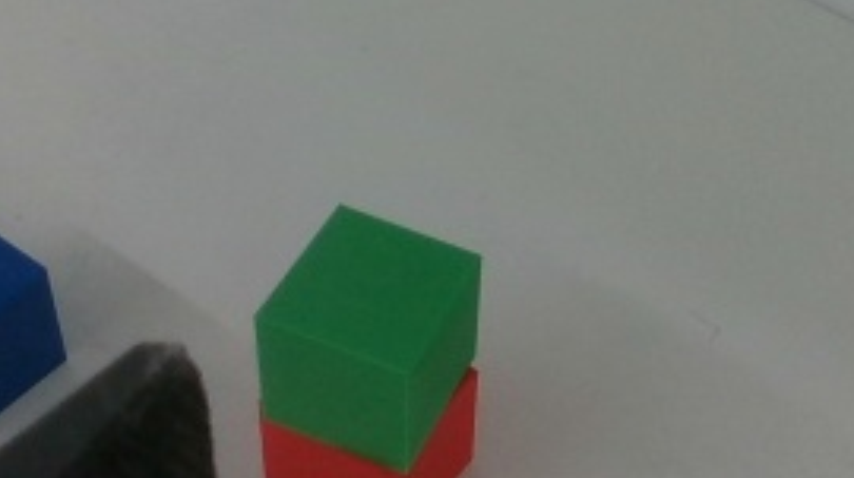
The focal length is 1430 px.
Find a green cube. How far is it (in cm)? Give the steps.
Location: (368, 314)
Edge pixels: (324, 442), (405, 229)
Size in pixels = sqrt((405 - 324)**2 + (442 - 229)**2) = 228 px
True size ~ 6.9 cm
Distance = focal length * true size / size in pixels = 1430 * 6.9 / 228 = 43.3 cm
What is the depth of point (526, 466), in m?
0.497
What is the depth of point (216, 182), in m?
0.578
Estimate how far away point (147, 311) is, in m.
0.530
